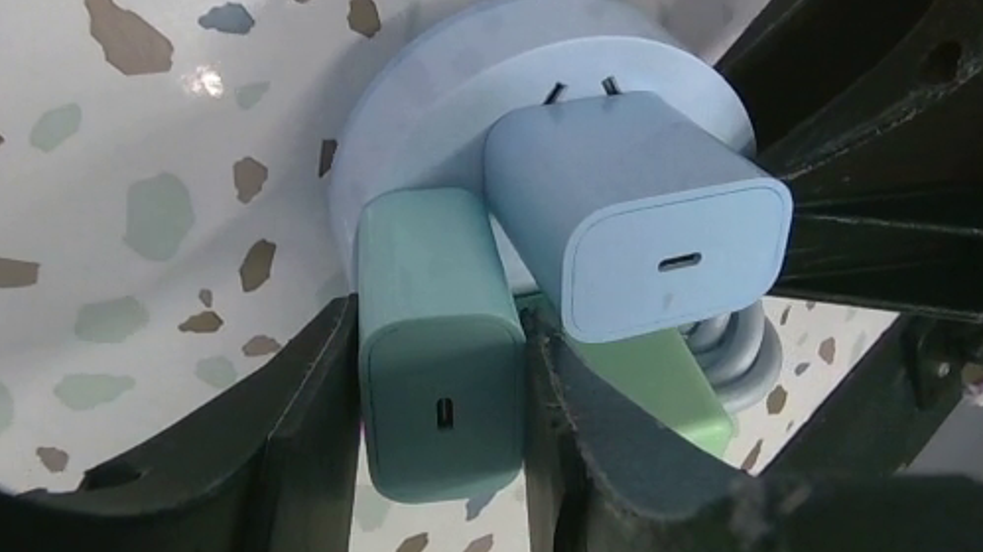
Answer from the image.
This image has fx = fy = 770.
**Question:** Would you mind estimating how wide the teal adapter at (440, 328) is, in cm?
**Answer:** 2.6cm

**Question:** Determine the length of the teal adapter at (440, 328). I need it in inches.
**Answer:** 2.3in

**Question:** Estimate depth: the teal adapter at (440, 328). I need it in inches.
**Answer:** 4.7in

